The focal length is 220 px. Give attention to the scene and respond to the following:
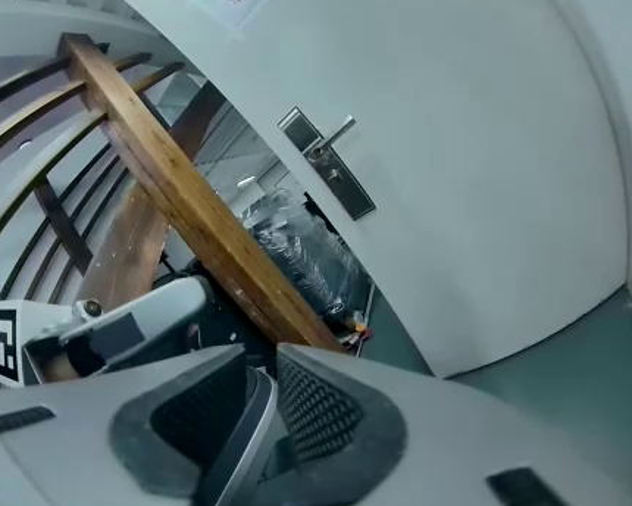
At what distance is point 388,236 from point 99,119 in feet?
3.48

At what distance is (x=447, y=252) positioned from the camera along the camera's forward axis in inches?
23.68

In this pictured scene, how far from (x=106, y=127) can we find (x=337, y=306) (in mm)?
1499

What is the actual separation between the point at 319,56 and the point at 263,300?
0.74 m

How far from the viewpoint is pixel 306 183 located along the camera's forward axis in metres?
0.58

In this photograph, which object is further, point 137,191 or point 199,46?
point 137,191

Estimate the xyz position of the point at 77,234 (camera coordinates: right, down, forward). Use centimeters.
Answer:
(-185.1, -12.3, 111.1)

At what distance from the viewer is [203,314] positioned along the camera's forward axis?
12.9 centimetres

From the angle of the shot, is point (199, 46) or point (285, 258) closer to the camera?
point (199, 46)

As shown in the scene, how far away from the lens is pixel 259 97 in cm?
48.9

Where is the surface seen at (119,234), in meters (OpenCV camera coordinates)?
(-0.595, -0.051, 0.510)

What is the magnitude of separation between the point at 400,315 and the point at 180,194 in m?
0.83

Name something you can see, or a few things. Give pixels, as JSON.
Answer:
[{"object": "thin silver-grey key", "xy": [237, 453]}]

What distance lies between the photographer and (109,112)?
0.50m

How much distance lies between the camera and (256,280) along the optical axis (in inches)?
28.54

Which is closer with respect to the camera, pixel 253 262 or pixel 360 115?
pixel 360 115

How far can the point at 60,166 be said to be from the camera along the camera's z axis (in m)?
1.08

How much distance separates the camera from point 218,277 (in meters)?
0.75
